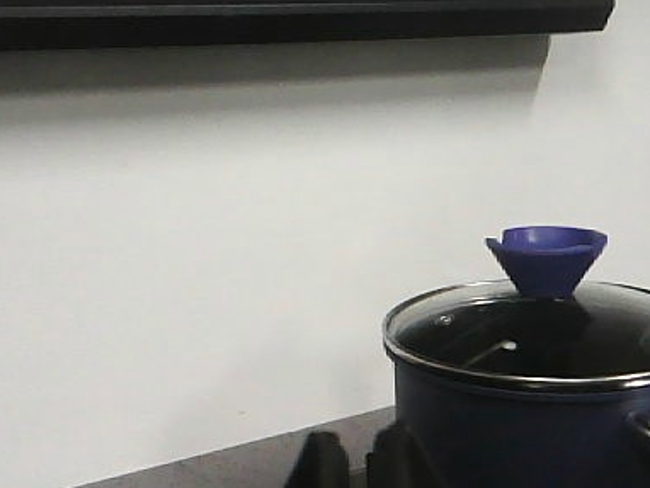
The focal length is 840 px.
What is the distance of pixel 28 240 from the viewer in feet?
1.840

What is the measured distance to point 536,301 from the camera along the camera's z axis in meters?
0.432

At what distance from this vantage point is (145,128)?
57.9cm

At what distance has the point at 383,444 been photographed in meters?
0.112

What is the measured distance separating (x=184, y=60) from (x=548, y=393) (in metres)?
0.353

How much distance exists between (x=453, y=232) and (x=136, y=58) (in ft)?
0.960

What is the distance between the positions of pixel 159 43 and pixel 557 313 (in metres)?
0.286

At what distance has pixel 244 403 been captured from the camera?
2.130ft

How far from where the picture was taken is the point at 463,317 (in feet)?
1.395

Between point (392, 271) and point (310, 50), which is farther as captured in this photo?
point (392, 271)

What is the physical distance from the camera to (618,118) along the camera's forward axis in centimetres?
76.5

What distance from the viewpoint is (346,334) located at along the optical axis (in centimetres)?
67.5

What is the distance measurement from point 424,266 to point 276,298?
0.134 meters

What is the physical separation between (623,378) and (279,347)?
1.115 ft

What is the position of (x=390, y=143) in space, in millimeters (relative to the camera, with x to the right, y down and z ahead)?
(52, -79, 662)

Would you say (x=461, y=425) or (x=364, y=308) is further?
(x=364, y=308)

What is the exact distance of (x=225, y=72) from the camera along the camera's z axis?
1.955 feet

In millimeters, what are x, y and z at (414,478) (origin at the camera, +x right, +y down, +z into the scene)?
(10, 27, 96)

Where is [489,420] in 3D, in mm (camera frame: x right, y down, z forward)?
(73, 78, 367)

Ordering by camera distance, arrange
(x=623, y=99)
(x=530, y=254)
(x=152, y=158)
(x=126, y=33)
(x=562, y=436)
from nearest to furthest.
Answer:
(x=562, y=436), (x=530, y=254), (x=126, y=33), (x=152, y=158), (x=623, y=99)

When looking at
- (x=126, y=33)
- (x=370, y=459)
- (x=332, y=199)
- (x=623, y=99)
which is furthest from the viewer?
(x=623, y=99)

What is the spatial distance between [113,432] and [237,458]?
0.305ft

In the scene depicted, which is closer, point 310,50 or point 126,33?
point 126,33
